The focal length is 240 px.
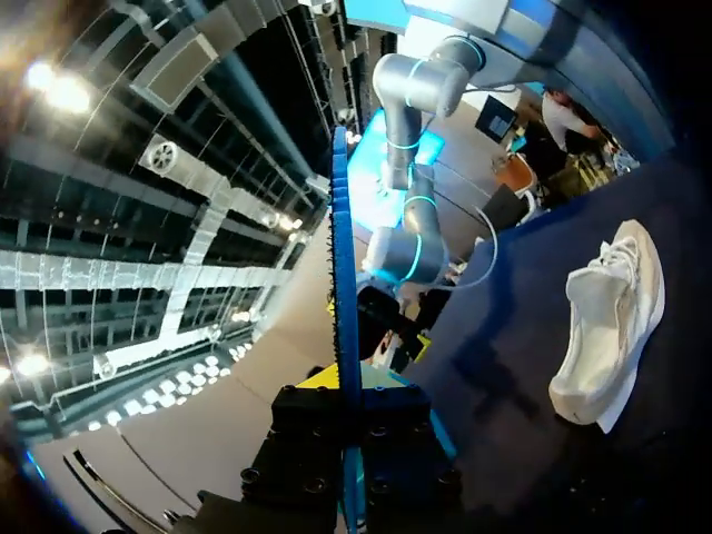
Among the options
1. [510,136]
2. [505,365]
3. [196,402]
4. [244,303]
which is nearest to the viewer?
[505,365]

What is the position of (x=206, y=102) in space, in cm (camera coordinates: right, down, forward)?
(-343.7, -395.3, 357.8)

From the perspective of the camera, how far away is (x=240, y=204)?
549.7 cm

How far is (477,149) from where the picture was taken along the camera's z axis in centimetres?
207.0

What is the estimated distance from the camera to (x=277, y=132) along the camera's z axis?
5.36m

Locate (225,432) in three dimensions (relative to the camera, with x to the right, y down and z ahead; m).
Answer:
(-1.067, 1.324, 1.400)

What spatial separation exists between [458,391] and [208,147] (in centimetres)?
639.9

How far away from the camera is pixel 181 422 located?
1.17 metres

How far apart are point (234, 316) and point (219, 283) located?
2099mm

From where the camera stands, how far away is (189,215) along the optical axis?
483.7 centimetres

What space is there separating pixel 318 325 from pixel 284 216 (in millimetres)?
5900

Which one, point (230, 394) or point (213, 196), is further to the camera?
point (213, 196)

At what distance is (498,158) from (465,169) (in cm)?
53.8

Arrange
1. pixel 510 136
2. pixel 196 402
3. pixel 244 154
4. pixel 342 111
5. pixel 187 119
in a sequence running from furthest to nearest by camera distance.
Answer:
pixel 342 111 → pixel 244 154 → pixel 187 119 → pixel 510 136 → pixel 196 402

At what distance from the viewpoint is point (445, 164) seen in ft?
6.87

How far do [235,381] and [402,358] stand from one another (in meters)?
1.73

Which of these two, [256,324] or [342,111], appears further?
[256,324]

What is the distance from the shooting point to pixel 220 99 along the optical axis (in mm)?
3814

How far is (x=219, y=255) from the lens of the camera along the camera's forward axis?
20.691ft

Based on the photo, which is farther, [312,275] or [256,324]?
[256,324]

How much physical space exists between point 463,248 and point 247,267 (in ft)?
20.64

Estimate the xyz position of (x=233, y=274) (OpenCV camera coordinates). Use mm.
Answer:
(-3561, 48, 6298)

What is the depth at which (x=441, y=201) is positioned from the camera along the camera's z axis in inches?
83.79
